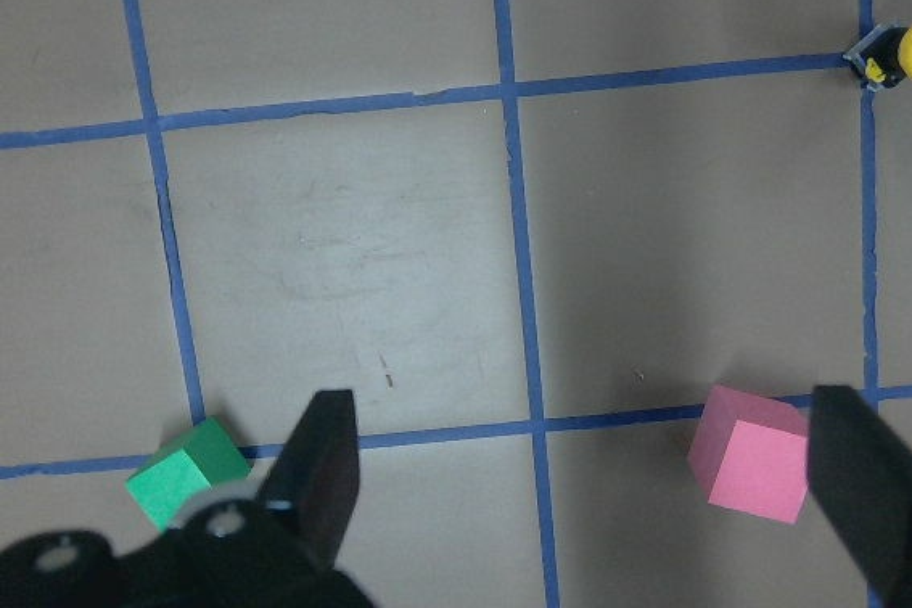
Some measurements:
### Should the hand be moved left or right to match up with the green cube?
Hmm, left.

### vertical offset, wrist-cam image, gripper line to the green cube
That's 18.8 cm down, gripper frame.

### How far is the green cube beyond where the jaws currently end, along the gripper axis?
Roughly 30.3 cm.

